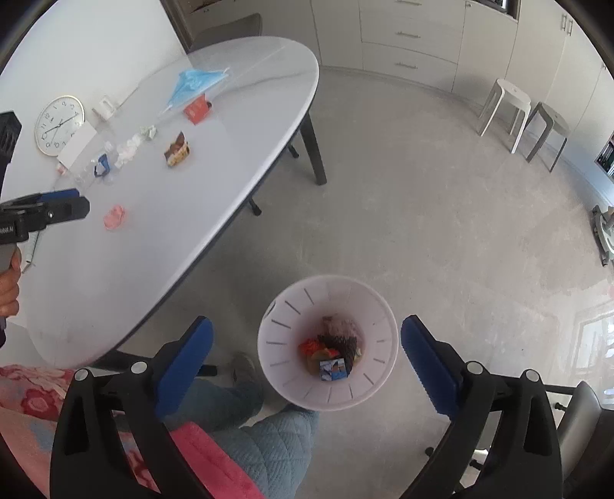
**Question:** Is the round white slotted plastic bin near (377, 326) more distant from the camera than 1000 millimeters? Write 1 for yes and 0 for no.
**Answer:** 0

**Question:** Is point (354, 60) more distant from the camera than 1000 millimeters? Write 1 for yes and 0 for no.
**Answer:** 1

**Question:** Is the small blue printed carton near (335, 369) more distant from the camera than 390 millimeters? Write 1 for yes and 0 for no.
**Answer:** 1

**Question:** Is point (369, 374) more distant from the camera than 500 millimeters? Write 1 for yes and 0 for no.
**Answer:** 0

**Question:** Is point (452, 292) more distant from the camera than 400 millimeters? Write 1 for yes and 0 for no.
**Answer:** 1

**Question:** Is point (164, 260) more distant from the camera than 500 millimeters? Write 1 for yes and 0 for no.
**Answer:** 0

